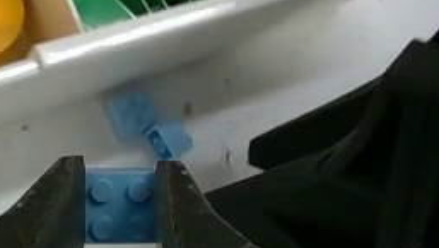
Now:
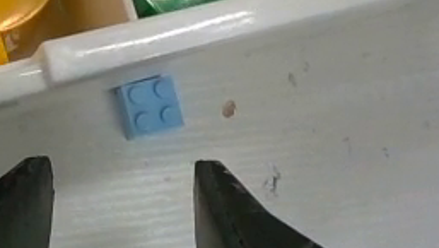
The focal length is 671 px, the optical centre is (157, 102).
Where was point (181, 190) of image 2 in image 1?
hidden
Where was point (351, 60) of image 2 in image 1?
[268, 63]
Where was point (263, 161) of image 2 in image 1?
[217, 142]
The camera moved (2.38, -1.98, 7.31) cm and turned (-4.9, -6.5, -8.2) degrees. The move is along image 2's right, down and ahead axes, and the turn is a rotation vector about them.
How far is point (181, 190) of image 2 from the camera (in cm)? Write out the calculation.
Match in image 1: hidden, so can't triangulate
Depth by eye: about 20.5 cm
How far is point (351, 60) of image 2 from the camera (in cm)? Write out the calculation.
Match in image 1: (268, 63)
Lens distortion: small
Without the rotation = (268, 63) rotated by (4.9, 6.5, 8.2) degrees = (358, 26)
Parallax in y = 26 - 60 = -34 px
Pixels from centre = 26 - 102 = -76 px
Depth = (focal length * move down - pixels from centre * move ahead) / parallax = (671 * (-1.98) - (-76) * 7.31) / (-34) = (-1328.58 - (-555.56)) / (-34) = -773.02 / (-34) = 22.7 cm
